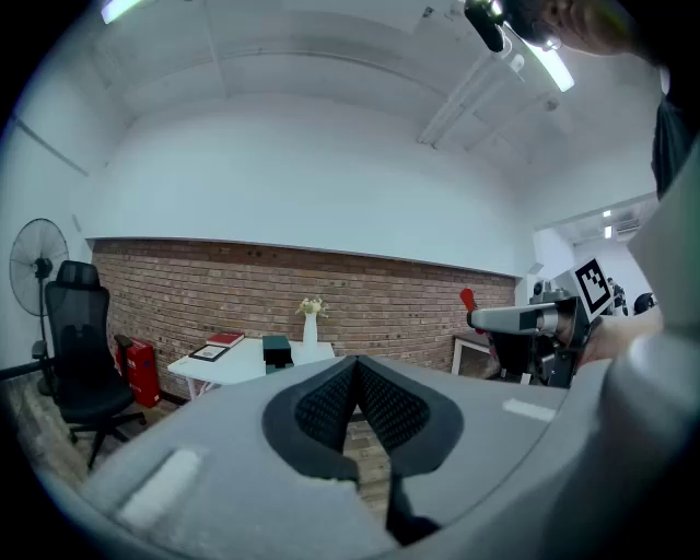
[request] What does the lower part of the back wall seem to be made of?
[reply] It seems to be made of brick.
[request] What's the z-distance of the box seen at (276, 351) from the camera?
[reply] 2.6 ft
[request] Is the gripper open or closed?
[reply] The gripper looks closed, with its finger tips meeting.
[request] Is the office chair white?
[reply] No, it's black.
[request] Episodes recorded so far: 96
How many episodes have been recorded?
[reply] So far, 96 episodes have been recorded.
